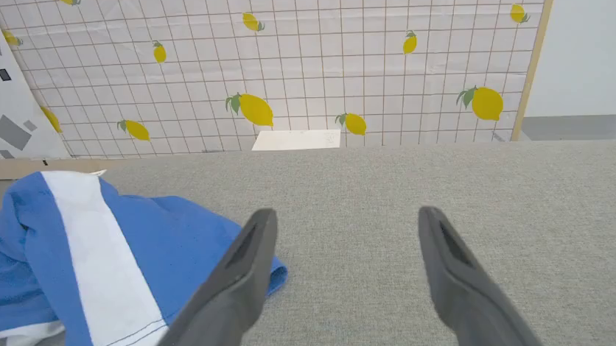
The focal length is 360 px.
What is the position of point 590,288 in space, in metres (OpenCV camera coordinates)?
(0.199, 0.081, 0.231)

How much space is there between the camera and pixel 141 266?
0.791 feet

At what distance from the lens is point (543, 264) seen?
0.253 m

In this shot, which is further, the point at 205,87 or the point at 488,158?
the point at 205,87

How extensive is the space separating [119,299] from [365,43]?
30.05 inches

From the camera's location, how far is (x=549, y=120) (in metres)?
1.053

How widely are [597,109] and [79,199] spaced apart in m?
1.301

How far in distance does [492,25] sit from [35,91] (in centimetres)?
115.0

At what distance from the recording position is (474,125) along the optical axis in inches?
35.99

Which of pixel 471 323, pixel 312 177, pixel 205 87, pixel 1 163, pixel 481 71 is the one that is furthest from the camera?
pixel 1 163

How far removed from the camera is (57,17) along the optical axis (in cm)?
86.6

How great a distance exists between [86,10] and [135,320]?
880mm

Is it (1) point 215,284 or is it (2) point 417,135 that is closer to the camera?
(1) point 215,284

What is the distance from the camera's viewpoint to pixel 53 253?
0.801ft

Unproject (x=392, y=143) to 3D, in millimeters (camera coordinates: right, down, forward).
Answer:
(229, -82, 969)

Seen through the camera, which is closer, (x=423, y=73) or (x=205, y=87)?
(x=423, y=73)

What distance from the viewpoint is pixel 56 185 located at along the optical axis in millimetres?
304

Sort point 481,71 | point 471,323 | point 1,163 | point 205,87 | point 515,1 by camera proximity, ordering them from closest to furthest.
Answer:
point 471,323 → point 515,1 → point 481,71 → point 205,87 → point 1,163

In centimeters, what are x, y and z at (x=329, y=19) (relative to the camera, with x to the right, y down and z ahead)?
(4.7, -34.4, 81.6)

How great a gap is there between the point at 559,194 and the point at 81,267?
398 millimetres

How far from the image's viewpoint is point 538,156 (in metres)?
0.390

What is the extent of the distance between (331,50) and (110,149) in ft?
2.289

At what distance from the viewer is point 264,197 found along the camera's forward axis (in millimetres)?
365
